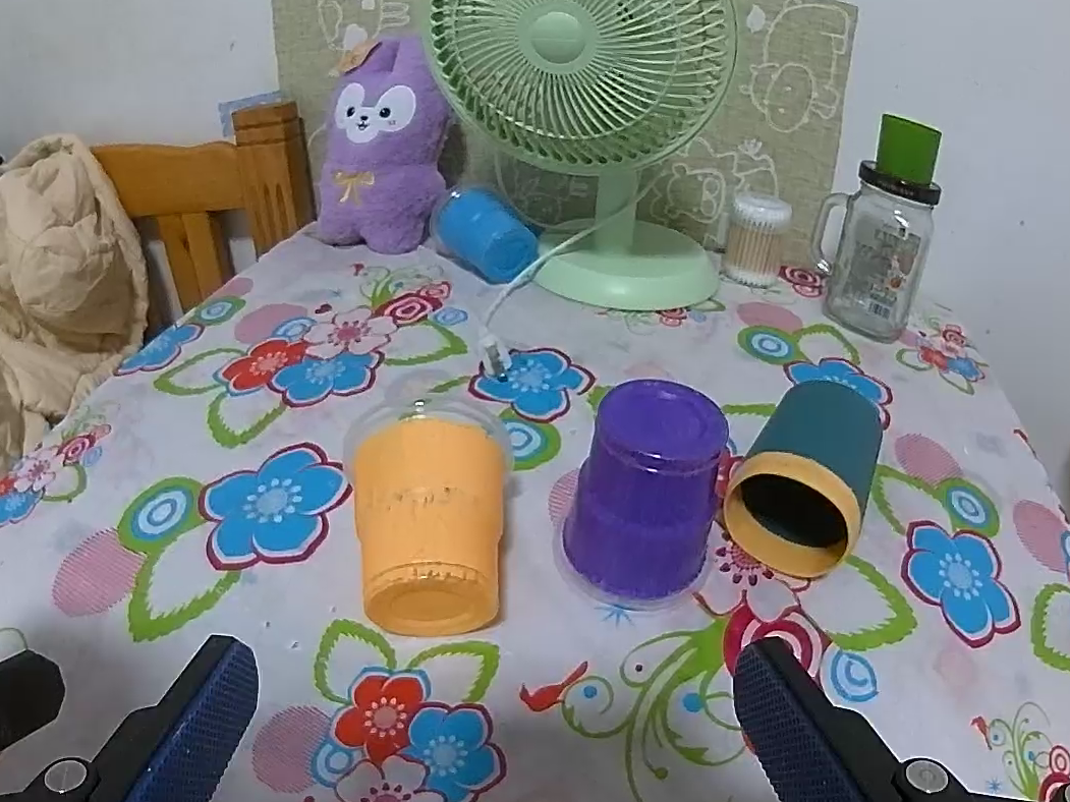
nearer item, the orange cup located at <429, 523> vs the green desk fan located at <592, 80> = orange cup
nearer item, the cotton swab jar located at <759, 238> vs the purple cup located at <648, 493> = purple cup
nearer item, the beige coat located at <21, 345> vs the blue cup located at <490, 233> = blue cup
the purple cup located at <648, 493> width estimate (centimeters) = 5.8
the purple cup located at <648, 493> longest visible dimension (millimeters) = 95
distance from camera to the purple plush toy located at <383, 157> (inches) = 20.6
